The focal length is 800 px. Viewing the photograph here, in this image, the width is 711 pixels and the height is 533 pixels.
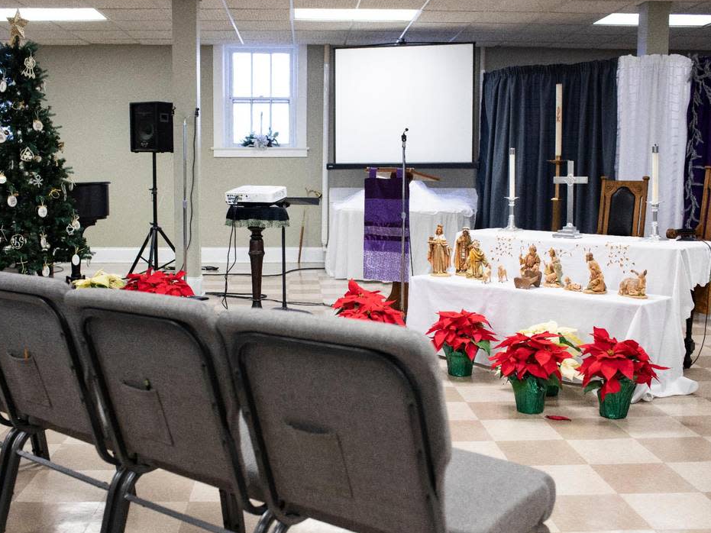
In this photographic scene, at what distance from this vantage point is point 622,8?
757 centimetres

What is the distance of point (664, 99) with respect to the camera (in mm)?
7200

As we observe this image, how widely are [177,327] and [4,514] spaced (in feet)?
3.85

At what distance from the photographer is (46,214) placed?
18.7ft

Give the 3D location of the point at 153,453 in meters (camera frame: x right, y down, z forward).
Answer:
(-0.49, 0.46, 1.93)

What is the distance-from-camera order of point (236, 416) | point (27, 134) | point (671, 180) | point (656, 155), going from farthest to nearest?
point (671, 180) → point (27, 134) → point (656, 155) → point (236, 416)

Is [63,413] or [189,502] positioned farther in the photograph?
[189,502]

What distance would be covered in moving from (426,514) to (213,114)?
8687mm

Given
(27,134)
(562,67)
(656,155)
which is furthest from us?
(562,67)

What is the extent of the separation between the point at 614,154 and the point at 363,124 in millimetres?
2754

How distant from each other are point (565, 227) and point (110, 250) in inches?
254

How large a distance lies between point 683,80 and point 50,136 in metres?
5.42

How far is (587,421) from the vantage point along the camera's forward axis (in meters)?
3.80

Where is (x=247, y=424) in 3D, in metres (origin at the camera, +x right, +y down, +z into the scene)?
(-0.22, 0.33, 1.63)

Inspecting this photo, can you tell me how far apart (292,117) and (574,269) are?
5.78 meters

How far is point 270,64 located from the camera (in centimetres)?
979

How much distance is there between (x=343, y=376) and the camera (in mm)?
1449

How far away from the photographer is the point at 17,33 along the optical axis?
546 cm

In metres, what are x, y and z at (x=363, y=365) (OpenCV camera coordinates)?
(0.01, 0.18, 1.42)

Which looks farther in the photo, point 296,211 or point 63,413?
point 296,211

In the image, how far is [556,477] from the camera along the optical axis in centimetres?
307

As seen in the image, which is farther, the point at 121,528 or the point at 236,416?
the point at 121,528

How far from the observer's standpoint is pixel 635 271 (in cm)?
443
